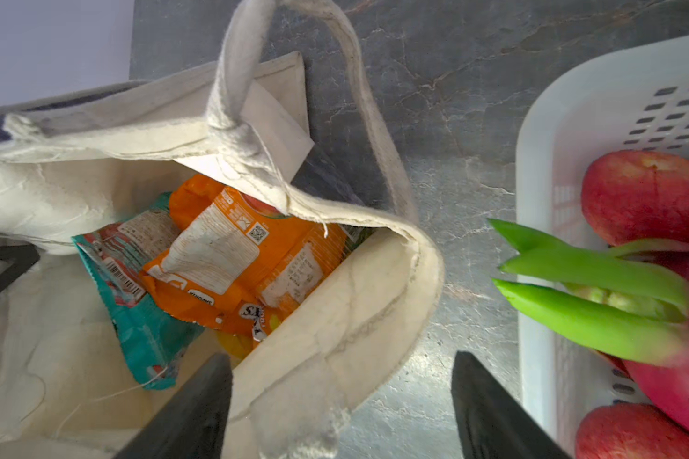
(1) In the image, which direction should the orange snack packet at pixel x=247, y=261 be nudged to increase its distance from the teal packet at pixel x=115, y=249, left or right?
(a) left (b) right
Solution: b
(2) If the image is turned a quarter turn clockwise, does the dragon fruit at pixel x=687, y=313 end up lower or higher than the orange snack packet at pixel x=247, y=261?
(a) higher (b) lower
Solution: b
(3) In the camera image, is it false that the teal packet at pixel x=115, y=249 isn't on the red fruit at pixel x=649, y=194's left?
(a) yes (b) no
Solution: a
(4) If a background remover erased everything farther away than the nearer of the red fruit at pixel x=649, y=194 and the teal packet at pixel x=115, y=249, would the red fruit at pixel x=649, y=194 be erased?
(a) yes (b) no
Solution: b
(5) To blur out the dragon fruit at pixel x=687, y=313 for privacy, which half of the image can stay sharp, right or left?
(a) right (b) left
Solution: b
